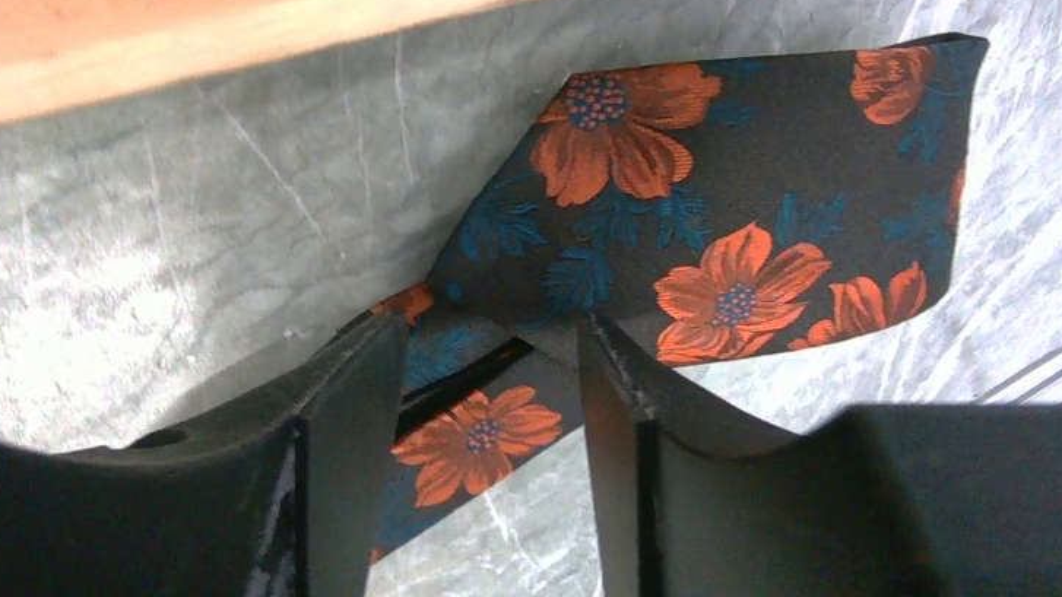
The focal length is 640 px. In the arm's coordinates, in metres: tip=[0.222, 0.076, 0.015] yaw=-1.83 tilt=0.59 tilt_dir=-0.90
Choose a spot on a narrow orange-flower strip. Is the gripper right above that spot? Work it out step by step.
Narrow orange-flower strip: at (725, 297)
Going straight down, the gripper lands at: (491, 323)
Error right in the picture ~ 0.055 m
Error up in the picture ~ 0.002 m
Picture right, in the arm's axes = (cos(yaw), sin(yaw)) = (cos(-1.83), sin(-1.83)) = (-0.256, -0.967)
Picture up, in the arm's axes = (-sin(yaw), cos(yaw)) = (0.967, -0.256)
Move = error right * picture right + error up * picture up = 0.055 * (-0.256, -0.967) + 0.002 * (0.967, -0.256) = (-0.012, -0.054) m
Goal = tip + move = (0.222, 0.076) + (-0.012, -0.054) = (0.210, 0.022) m
Distance to move = sqrt((-0.012)**2 + (-0.054)**2) = 0.055 m
Lined up (within 0.02 m)? 0.055 >= 0.02, so no
